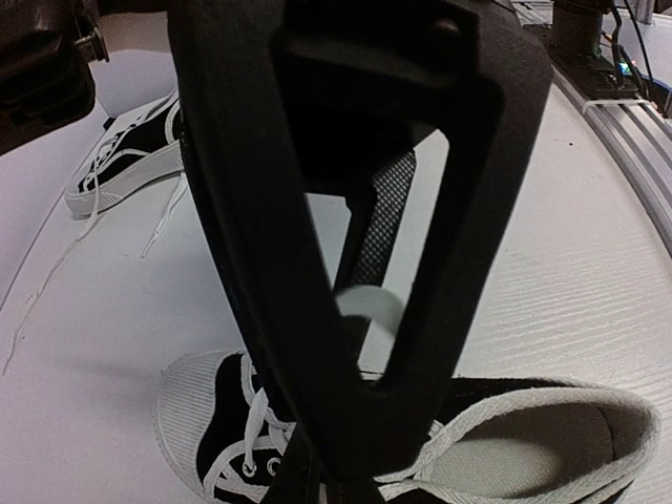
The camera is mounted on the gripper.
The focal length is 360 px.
Out of the spot at (165,108) and the spot at (50,374), which is closer in?
the spot at (50,374)
what depth is the spot at (372,66) at
1.9 in
Of the spot at (121,81) and the spot at (380,339), is the latter farther from the camera? Write 1 for yes and 0 for no.
0
Find the depth of the spot at (638,274).
6.9 in
Distance between the spot at (380,339) and the spot at (121,81) please
27.0 in
For the log: distance between the spot at (50,374) and the spot at (182,353)?
6.4 in
How distant is the spot at (165,108) from the spot at (638,274)?
17.1 in
